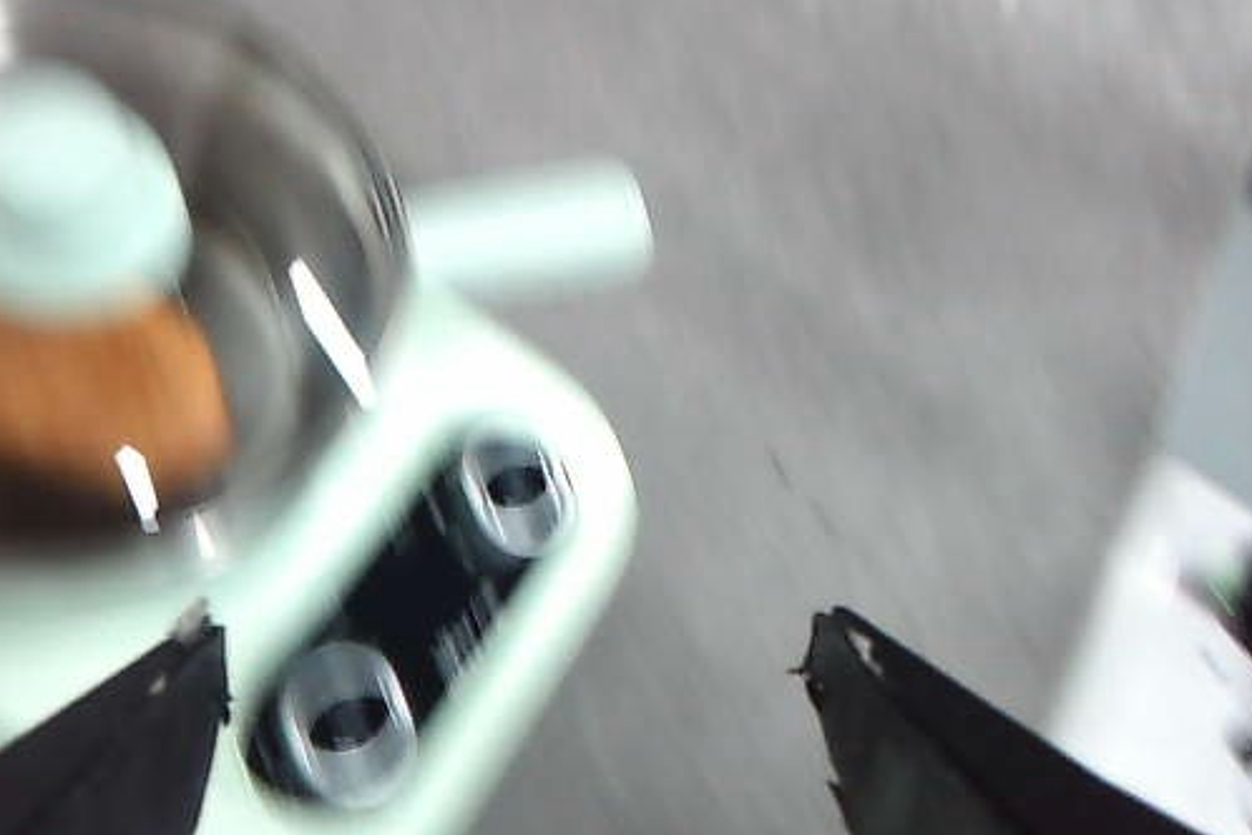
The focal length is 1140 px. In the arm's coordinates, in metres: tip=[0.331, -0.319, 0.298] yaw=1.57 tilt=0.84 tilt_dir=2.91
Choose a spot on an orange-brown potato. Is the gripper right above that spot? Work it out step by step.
Orange-brown potato: at (28, 388)
Going straight down, the gripper lands at: (337, 824)
Error right in the image ≈ -0.080 m
Error up in the image ≈ 0.079 m
Image right, in the arm's axes = (cos(yaw), sin(yaw)) = (cos(1.57), sin(1.57)) = (0.001, 1.000)
Image up, in the arm's axes = (-sin(yaw), cos(yaw)) = (-1.000, 0.001)
Move = error right × image right + error up × image up = -0.080 × (0.001, 1.000) + 0.079 × (-1.000, 0.001) = (-0.079, -0.080) m
New position = tip + move = (0.331, -0.319) + (-0.079, -0.080) = (0.252, -0.399) m
Length of the move = √((-0.079)² + (-0.080)²) = 0.112 m
Lined up (within 0.02 m)? 0.112 ≥ 0.02, so no
